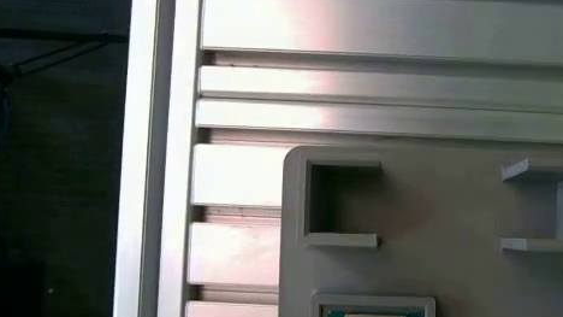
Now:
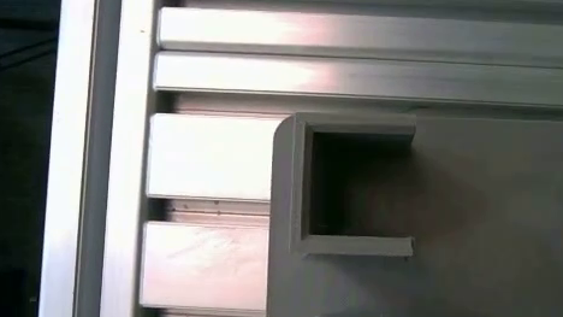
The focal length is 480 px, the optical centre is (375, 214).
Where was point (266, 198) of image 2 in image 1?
[278, 206]
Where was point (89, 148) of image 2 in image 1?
[149, 169]
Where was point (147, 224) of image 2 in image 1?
[192, 225]
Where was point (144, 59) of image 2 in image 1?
[189, 104]
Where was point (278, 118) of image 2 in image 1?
[287, 147]
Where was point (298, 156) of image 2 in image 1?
[302, 180]
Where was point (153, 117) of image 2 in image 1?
[195, 147]
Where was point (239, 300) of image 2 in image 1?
[259, 278]
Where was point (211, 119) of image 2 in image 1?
[238, 148]
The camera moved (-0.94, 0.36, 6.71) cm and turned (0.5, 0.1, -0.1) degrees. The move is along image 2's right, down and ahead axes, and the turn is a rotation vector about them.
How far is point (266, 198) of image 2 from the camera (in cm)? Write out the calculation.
Match in image 1: (278, 206)
Lens distortion: small
Without the rotation = (278, 206) rotated by (-0.5, -0.1, 0.1) degrees = (277, 210)
Parallax in y = 210 - 198 = 12 px
Pixels from centre = 210 - 214 = -4 px
Depth = (focal length * move down - pixels from centre * move ahead) / parallax = (480 * 0.36 - (-4) * 6.71) / 12 = (172.8 - (-26.84)) / 12 = 199.64 / 12 = 16.6 cm
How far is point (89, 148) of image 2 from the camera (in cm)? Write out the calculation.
Match in image 1: (149, 169)
Lens distortion: small
Without the rotation = (149, 169) rotated by (-0.5, -0.1, 0.1) degrees = (148, 173)
Parallax in x = 148 - 89 = 59 px
Pixels from centre = 148 - 375 = -227 px
Depth = (focal length * move right - pixels from centre * move ahead) / parallax = (480 * (-0.94) - (-227) * 6.71) / 59 = (-451.2 - (-1523.17)) / 59 = 1071.97 / 59 = 18.2 cm
